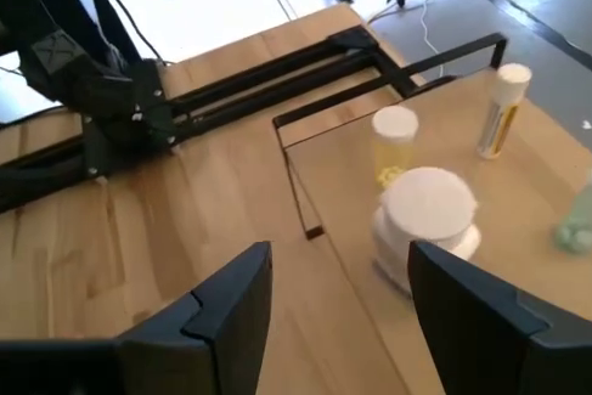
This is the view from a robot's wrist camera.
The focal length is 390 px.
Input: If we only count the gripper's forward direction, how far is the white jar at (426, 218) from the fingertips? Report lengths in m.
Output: ~0.063 m
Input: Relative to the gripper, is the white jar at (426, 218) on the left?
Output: no
